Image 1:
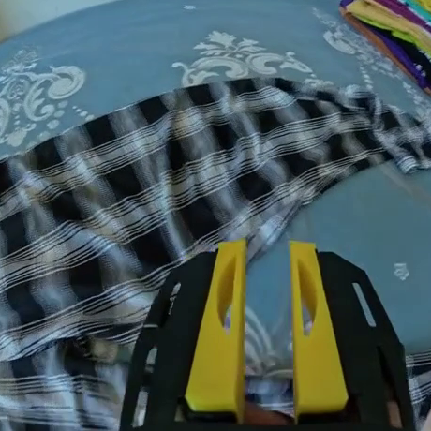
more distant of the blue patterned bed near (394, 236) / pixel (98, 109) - pixel (98, 109)
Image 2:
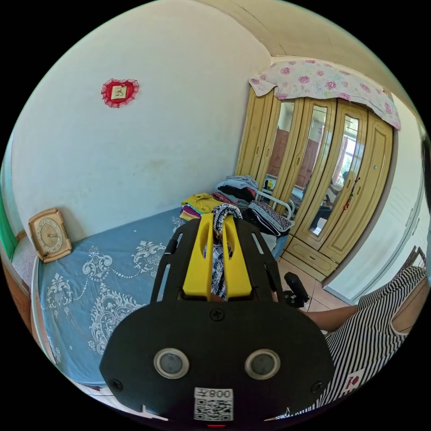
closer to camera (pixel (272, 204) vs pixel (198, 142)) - pixel (198, 142)
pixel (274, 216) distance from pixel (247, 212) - 26.0cm
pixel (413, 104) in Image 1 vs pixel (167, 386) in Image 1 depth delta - 37.0cm
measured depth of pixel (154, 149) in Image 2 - 84.6cm
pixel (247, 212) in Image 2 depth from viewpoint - 119.7cm
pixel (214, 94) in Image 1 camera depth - 35.8cm
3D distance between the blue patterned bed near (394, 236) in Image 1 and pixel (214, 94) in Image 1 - 30.9cm
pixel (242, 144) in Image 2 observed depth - 143.8cm
